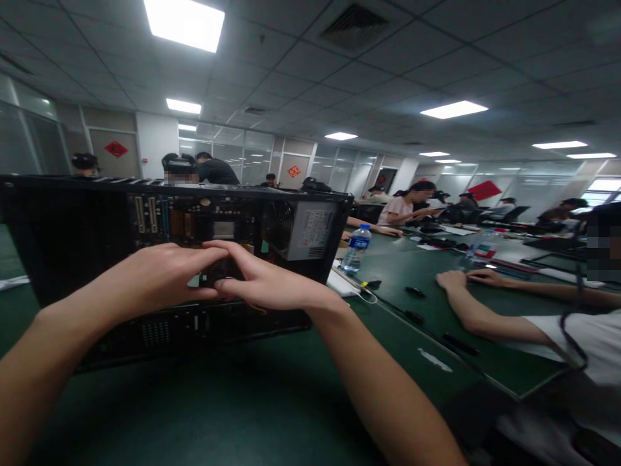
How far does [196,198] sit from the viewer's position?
0.35 meters

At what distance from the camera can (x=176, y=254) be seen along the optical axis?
0.18 metres

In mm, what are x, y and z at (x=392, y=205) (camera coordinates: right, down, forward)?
(806, -375, 2369)

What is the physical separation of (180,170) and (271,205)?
2.702 feet

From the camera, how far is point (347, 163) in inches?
308.82

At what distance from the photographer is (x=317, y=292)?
0.22m

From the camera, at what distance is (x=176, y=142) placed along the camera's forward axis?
4.23 metres

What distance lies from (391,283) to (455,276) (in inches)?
8.20

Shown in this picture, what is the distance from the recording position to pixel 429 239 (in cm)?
160.5

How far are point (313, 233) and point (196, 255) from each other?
7.94 inches

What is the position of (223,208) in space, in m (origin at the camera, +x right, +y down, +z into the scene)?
(-0.177, -0.067, 0.381)

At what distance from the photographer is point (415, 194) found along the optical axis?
2296mm

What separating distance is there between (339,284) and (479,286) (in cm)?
61.4

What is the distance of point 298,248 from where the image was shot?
0.35 metres

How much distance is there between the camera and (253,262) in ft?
0.72

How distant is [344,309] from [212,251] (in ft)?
0.54

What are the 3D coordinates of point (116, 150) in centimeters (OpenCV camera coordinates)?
(-461.8, -264.8, 388.8)
